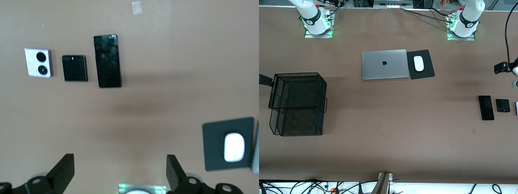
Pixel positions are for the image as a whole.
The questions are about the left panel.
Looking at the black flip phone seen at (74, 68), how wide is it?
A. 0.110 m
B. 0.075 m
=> B.
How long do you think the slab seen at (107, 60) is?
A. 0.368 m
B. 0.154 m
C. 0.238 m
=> B.
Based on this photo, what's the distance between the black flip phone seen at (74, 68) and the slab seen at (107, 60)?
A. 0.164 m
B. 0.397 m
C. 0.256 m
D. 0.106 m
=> D.
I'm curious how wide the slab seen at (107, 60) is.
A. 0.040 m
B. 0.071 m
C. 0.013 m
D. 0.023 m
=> B.
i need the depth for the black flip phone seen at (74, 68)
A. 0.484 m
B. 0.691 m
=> A.
